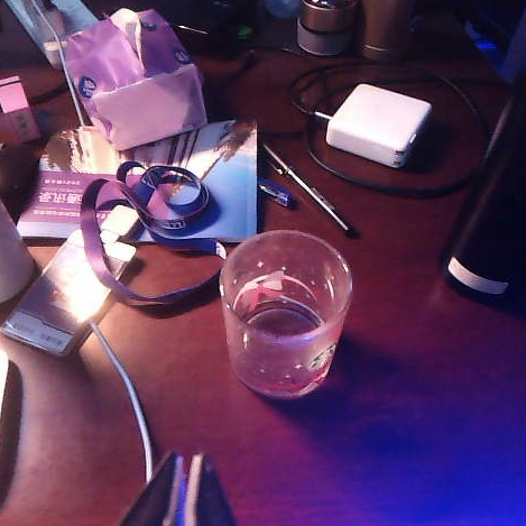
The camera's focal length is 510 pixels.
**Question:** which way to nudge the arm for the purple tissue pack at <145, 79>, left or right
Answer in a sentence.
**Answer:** Relative to my fingers, the purple tissue pack at <145, 79> is on my left.

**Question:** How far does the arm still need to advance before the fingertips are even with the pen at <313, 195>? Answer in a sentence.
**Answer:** Along where the gripper points, the separation between its tips and the pen at <313, 195> is 14.2 inches.

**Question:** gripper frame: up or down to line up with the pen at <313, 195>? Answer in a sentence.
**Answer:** In the gripper's own frame, pointing straight at the pen at <313, 195> requires the gripper to move down.

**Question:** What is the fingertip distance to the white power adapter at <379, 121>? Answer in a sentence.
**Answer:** The white power adapter at <379, 121> is located 17.7 inches from the end effector's fingertips.

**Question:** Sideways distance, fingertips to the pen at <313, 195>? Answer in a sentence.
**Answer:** The lateral shift required before the jaws line up with the pen at <313, 195> is 2.9 inches right.

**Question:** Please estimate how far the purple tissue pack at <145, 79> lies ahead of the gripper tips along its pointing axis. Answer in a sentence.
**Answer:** The remaining forward travel before the fingers are even with the purple tissue pack at <145, 79> is 15.8 inches.

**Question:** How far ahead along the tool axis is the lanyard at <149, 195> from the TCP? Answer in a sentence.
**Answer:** Looking down the gripper's axis, the fingertips are behind the lanyard at <149, 195> by 14.1 inches.

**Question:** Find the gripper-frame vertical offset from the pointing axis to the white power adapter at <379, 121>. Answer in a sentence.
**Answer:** The gripper's vertical error to the white power adapter at <379, 121>, expressed in its own frame, is 1.7 inches down.

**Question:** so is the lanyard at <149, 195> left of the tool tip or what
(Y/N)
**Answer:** Y.

